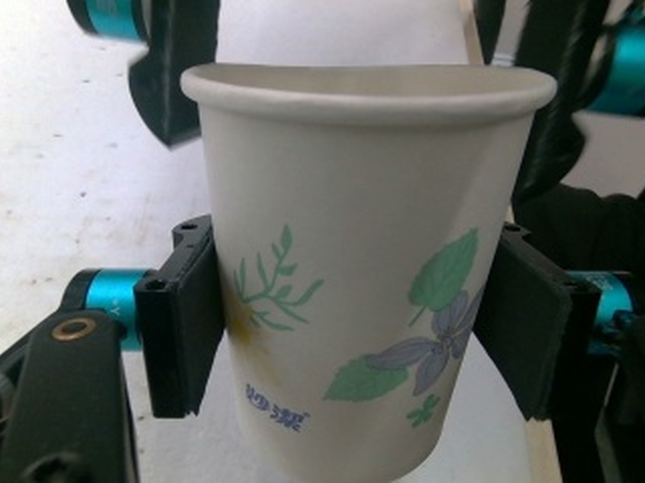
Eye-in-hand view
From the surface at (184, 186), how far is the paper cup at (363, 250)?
Roughly 0.169 m in a straight line.
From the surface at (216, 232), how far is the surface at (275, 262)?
Roughly 0.017 m in a straight line.
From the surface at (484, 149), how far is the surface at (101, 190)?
Roughly 0.201 m in a straight line.
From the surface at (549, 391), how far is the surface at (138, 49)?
Roughly 0.279 m in a straight line.
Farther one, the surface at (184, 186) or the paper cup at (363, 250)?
I think the surface at (184, 186).
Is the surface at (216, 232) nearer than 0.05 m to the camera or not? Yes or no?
no
